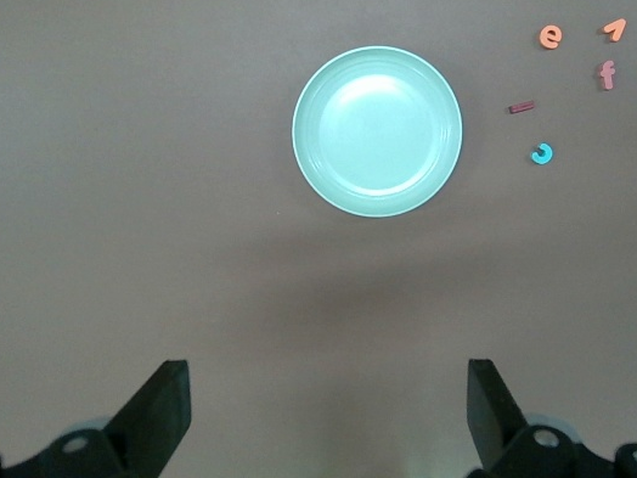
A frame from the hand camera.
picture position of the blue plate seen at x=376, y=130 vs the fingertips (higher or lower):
higher
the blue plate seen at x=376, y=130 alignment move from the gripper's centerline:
right by 29 millimeters and up by 99 millimeters
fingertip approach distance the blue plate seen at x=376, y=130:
413 millimeters
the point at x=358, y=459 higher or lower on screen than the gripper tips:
lower
